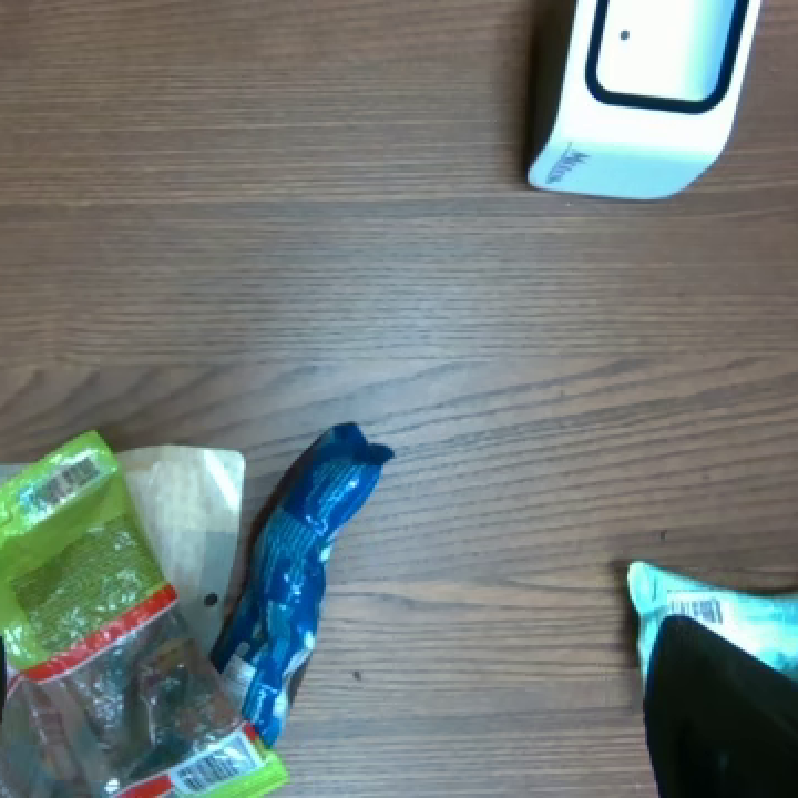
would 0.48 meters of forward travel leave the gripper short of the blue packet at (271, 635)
no

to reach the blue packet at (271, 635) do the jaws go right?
no

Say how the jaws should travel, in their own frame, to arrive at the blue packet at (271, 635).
left 0.021 meters; down 0.183 meters; forward 0.193 meters

